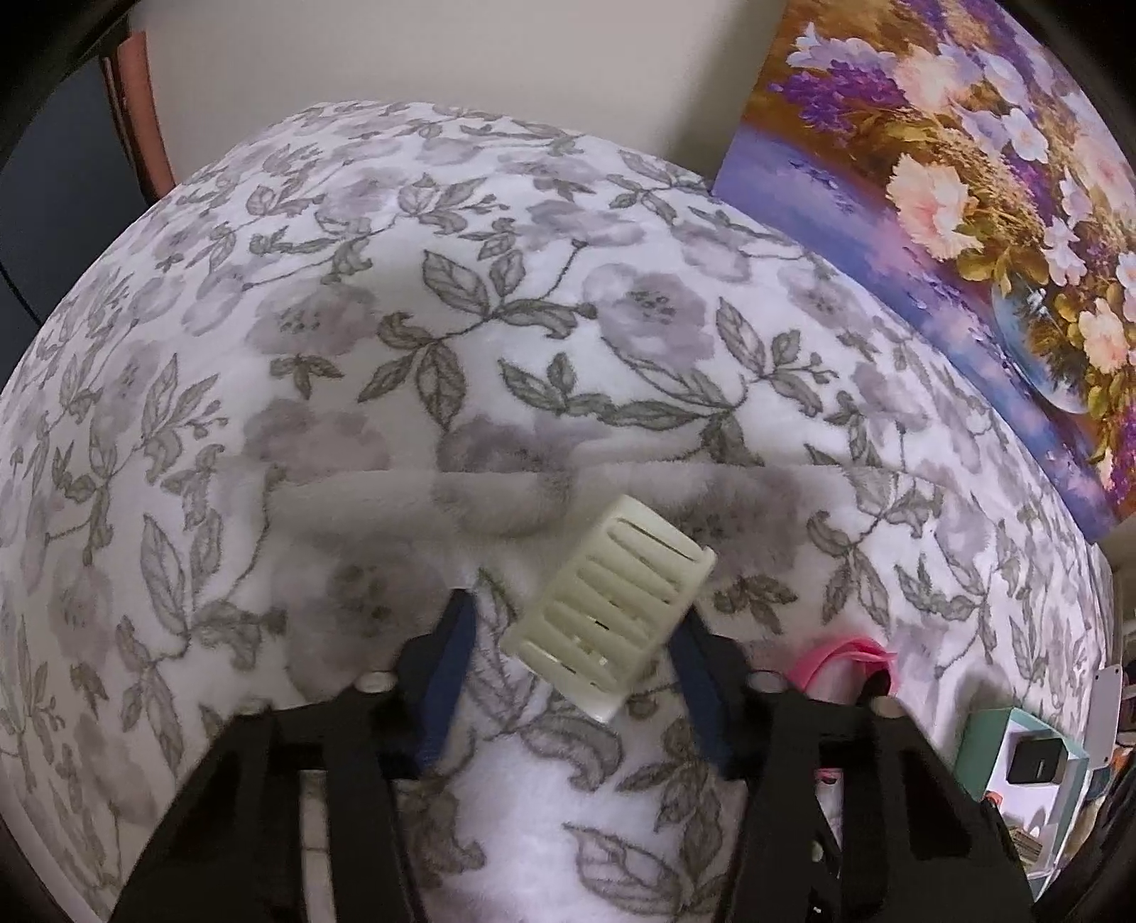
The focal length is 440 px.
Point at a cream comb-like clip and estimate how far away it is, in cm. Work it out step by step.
Pixel: (632, 578)
Edge pixels: (563, 567), (664, 643)
Apparent size = sqrt((664 - 563)**2 + (643 - 567)**2) = 126 px
Actual size ~ 3.1 cm
Distance from the camera = focal length * actual size / apparent size = 440 * 3.1 / 126 = 10.8 cm
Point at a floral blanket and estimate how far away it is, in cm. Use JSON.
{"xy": [368, 370], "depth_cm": 16.6}
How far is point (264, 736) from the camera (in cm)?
5.5
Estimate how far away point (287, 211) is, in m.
0.208
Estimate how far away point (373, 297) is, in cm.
18.2
